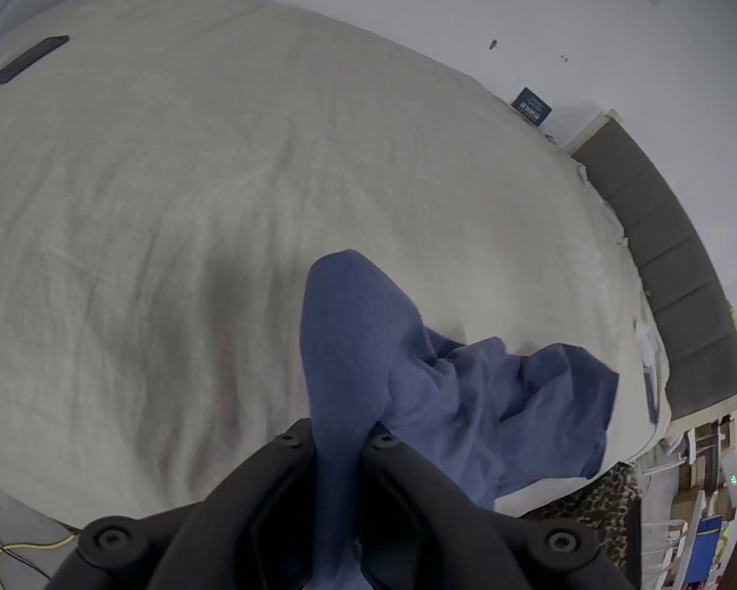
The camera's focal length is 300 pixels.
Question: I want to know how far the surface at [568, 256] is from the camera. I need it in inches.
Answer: About 19.8 inches.

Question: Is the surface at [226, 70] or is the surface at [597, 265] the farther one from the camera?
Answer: The surface at [597, 265].

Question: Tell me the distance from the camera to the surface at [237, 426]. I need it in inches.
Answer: About 6.4 inches.

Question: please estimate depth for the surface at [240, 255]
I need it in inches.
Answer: About 8.2 inches.

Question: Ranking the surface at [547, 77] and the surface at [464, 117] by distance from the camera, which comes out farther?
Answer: The surface at [547, 77].

